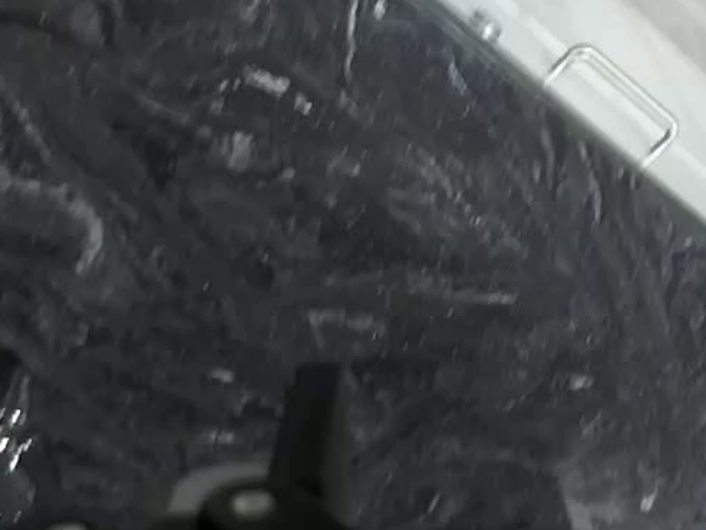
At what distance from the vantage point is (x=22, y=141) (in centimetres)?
63.4

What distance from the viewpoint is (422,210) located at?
0.667 metres

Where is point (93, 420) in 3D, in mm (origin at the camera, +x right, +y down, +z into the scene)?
(-179, 108, 748)

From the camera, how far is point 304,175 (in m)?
0.650

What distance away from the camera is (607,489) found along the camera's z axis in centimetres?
80.1

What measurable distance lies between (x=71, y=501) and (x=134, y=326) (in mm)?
166

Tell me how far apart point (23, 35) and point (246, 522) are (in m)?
0.541

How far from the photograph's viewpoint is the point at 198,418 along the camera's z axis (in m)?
0.751

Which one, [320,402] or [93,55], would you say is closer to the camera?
[320,402]

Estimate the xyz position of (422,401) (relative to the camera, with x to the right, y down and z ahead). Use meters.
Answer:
(0.050, 0.098, 0.749)

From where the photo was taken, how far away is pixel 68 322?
702mm

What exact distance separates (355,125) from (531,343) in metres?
0.206

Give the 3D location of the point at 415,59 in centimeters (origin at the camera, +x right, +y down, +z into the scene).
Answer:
(3.7, -12.0, 61.6)

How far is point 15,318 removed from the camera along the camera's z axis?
0.698 meters

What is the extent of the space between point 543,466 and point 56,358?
0.359 m

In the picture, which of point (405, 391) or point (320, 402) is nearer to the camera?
point (320, 402)

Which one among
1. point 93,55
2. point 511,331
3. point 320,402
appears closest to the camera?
point 320,402

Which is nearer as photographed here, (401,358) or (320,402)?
(320,402)

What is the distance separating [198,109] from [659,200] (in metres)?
0.295

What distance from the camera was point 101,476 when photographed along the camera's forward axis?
776 mm

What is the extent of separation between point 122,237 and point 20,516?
249mm

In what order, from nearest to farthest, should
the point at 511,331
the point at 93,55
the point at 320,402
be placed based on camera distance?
the point at 320,402 < the point at 93,55 < the point at 511,331

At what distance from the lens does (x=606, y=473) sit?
2.597ft
